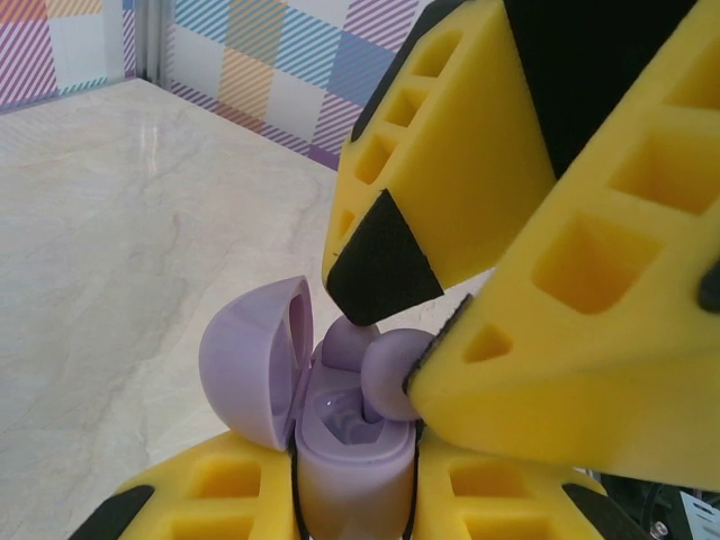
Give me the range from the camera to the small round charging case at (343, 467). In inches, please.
2.5 in.
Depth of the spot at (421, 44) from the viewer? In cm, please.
9.0 cm.
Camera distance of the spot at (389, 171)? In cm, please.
8.2 cm.
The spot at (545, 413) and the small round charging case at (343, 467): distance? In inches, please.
1.2 in.
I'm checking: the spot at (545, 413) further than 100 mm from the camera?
No.
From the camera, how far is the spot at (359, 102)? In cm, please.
66.0 cm.
